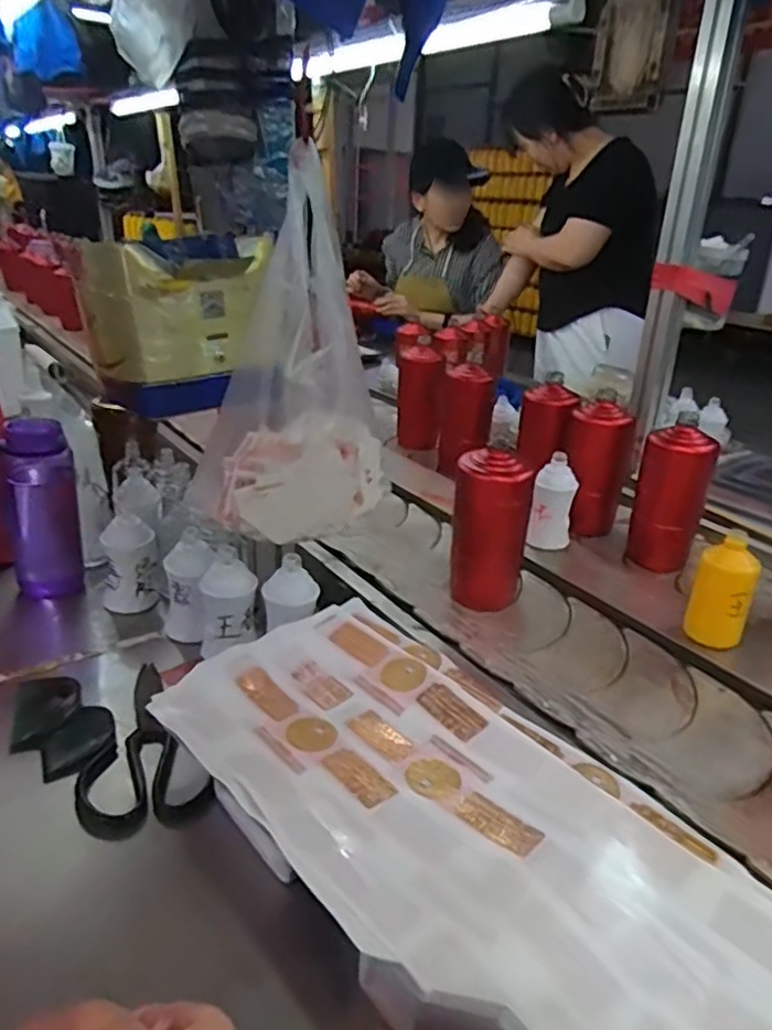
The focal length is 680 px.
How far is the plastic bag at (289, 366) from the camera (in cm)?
61.5
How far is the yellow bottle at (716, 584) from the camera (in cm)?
69.8
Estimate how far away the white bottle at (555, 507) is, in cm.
88.3
